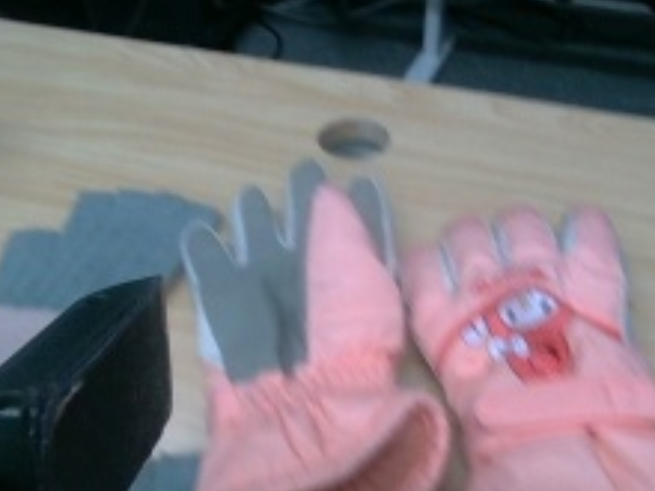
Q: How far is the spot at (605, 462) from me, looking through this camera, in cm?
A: The depth is 20.9 cm.
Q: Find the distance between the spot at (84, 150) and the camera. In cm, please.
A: 45.5 cm or so.
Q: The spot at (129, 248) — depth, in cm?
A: 36.3 cm or so.
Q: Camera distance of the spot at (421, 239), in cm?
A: I'd estimate 37.2 cm.
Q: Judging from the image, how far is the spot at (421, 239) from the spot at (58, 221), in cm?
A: It's about 21.9 cm.
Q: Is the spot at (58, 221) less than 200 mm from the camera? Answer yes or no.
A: no
